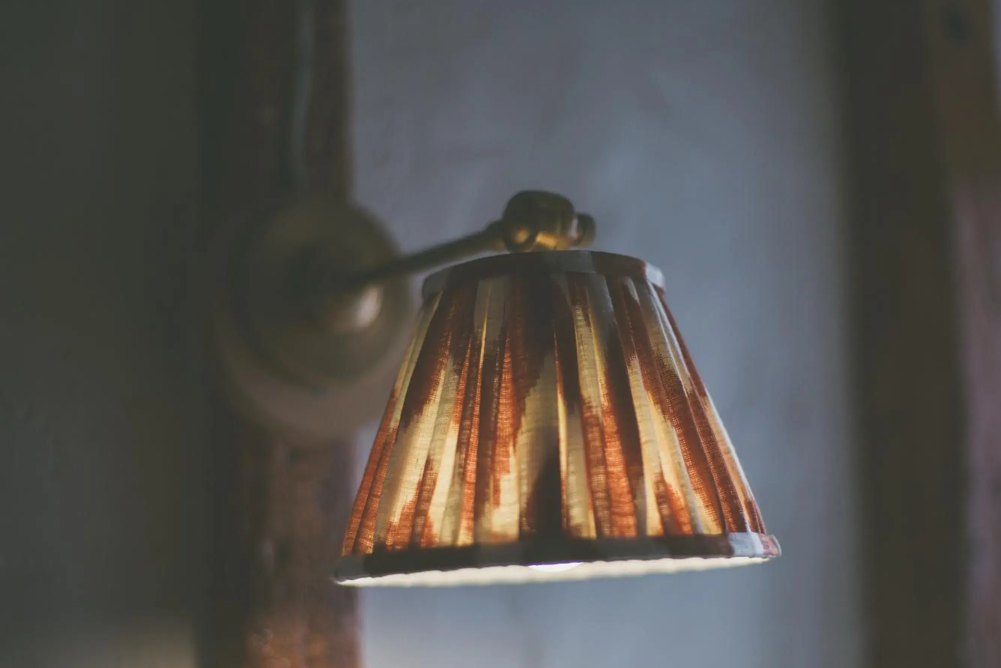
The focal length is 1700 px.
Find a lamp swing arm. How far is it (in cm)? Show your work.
Position in the image: (499, 236)
Edges: (346, 281), (589, 215)
Size in the image = √((589 - 346)² + (281 - 215)²) = 252 px
Real size ≈ 10.2 cm
Depth = focal length × real size / size in the image = 1700 × 10.2 / 252 = 68.8 cm
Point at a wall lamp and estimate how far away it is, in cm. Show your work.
Position in the image: (486, 394)
Edges: (216, 268), (775, 543)
Size in the image = √((775 - 216)² + (543 - 268)²) = 623 px
Real size ≈ 24.2 cm
Depth = focal length × real size / size in the image = 1700 × 24.2 / 623 = 66.0 cm
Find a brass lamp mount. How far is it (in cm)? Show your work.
Position in the image: (338, 302)
Edges: (216, 360), (568, 201)
Size in the image = √((568 - 216)² + (360 - 201)²) = 386 px
Real size ≈ 19.1 cm
Depth = focal length × real size / size in the image = 1700 × 19.1 / 386 = 84.1 cm
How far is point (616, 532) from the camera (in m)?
0.620
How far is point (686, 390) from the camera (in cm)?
66.9
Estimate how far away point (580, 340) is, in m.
0.656
